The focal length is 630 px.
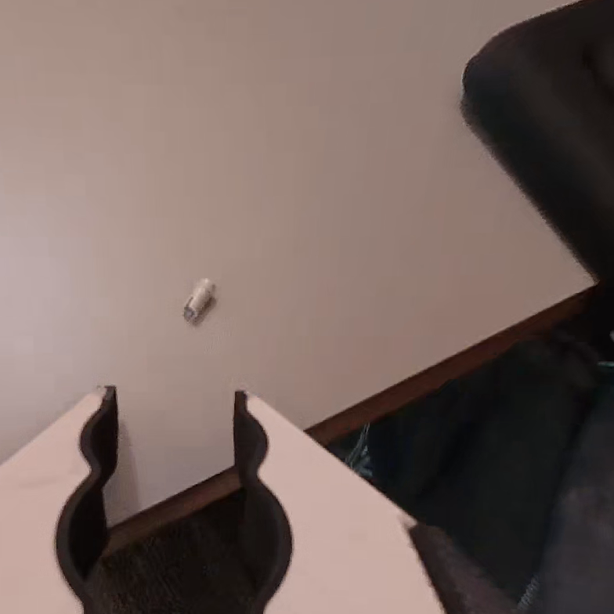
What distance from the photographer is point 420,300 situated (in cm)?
19.4

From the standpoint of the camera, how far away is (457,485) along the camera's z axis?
0.257 meters

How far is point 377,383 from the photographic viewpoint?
0.577 ft

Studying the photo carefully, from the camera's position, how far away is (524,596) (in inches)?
9.33

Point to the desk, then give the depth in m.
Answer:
[3,113], 0.194 m

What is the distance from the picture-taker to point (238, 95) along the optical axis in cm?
21.9

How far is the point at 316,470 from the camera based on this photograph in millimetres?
105

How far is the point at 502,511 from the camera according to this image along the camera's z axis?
0.822ft

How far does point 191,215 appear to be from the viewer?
0.191m
